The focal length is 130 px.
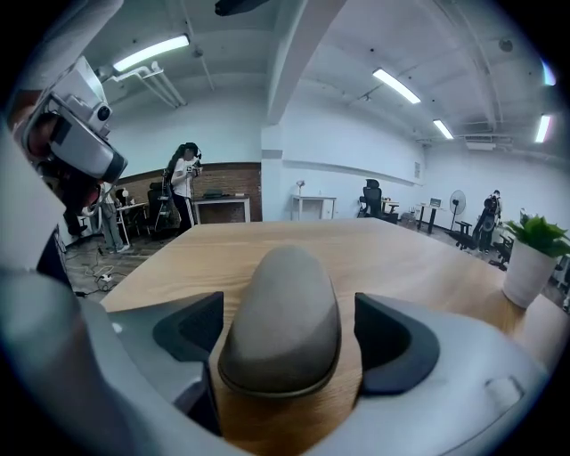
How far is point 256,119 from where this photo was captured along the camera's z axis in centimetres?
224.0

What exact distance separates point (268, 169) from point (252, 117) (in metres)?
1.159

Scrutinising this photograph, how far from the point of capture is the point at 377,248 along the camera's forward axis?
262mm

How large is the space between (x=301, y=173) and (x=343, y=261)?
288.7 centimetres

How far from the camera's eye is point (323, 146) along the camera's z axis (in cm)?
266.0

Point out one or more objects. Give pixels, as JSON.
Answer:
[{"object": "standing person", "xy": [184, 183]}, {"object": "potted plant", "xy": [532, 254]}, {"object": "case", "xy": [282, 321]}]

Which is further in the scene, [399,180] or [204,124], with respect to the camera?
[399,180]

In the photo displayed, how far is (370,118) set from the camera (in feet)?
8.579

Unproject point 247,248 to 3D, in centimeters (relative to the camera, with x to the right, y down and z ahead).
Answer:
(-7.9, 4.4, 27.5)

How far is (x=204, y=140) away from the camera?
7.027 ft

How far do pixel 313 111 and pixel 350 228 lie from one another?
10.602ft

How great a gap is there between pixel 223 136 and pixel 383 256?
3043 mm

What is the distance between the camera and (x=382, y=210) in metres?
3.167

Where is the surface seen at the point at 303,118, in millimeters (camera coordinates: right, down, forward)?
(390, -2312, 2397)

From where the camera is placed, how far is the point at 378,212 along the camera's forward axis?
2215 millimetres

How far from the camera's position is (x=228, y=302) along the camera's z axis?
13.6 centimetres

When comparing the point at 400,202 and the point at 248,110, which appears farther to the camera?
the point at 400,202

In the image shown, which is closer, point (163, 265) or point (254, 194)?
point (163, 265)
